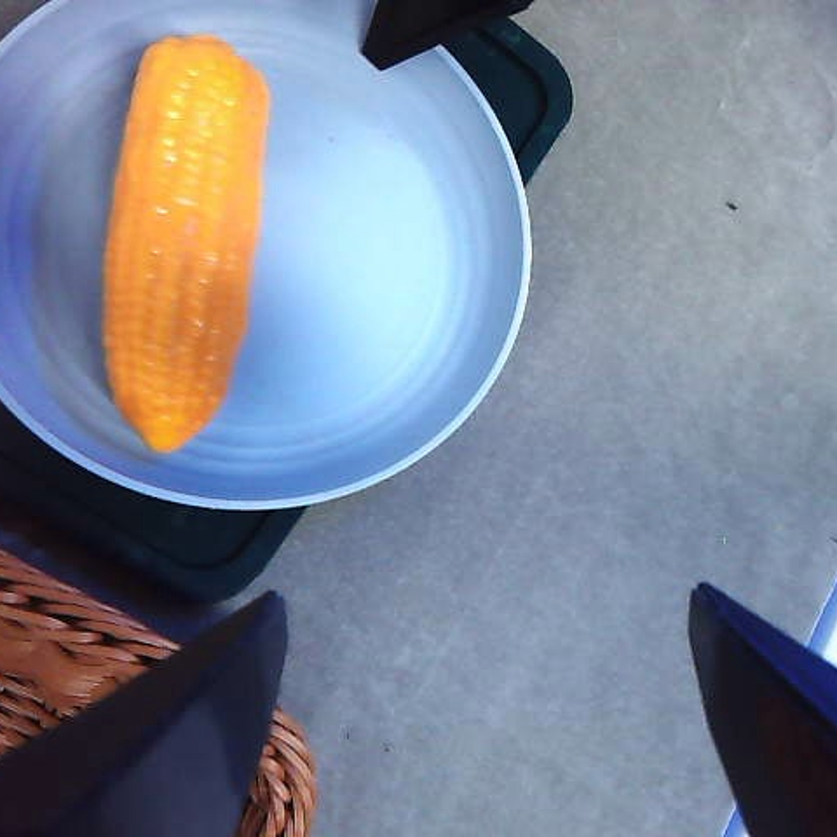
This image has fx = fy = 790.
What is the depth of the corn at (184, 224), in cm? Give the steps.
Physical size ≈ 14.8 cm
Endpoints: (155, 451), (209, 38)
Size in the image = √((209 − 155)² + (451 − 38)²) = 417 px
Depth = focal length × physical size / size in the image = 790 × 14.8 / 417 = 28.0 cm
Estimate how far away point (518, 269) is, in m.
0.308
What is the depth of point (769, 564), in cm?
35.2
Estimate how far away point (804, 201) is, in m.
0.382
